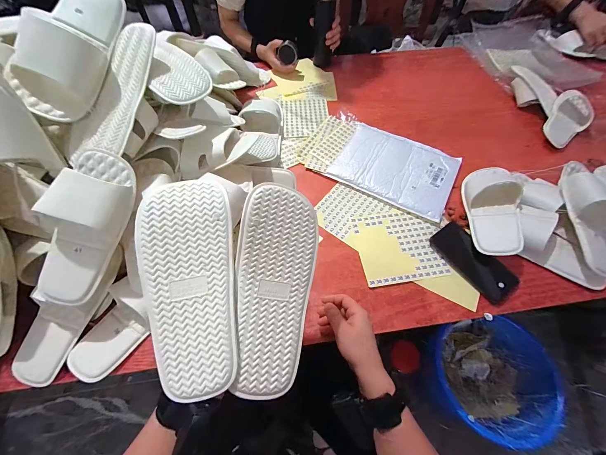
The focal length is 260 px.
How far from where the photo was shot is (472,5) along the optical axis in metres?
1.259

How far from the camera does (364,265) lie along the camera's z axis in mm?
510

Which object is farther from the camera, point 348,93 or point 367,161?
point 348,93

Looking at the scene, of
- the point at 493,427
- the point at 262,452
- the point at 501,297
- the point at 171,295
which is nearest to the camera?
the point at 171,295

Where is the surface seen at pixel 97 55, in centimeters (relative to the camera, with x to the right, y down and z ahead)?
(-33.6, -28.1, 41.8)

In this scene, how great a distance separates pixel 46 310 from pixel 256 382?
0.413m

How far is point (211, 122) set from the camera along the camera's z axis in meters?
0.548

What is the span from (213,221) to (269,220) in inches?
2.48

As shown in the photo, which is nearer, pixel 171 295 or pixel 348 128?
pixel 171 295

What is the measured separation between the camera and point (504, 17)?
3.546ft

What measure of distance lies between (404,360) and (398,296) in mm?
439

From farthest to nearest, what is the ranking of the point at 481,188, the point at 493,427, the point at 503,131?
the point at 503,131 > the point at 493,427 > the point at 481,188

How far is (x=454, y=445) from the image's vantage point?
70.8 cm

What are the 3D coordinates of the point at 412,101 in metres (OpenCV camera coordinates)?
(0.323, -0.373, 0.759)

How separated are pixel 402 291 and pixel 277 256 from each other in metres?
0.292

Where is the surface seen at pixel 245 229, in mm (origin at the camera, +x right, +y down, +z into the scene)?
(-67, 3, 296)

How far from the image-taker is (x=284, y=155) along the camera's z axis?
0.658 meters

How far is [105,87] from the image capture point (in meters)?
0.438

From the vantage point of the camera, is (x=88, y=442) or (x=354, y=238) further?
(x=88, y=442)

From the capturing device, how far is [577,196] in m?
0.486

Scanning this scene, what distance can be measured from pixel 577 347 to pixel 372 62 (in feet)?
4.124

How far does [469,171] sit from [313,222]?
0.496 m

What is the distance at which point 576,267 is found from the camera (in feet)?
1.586
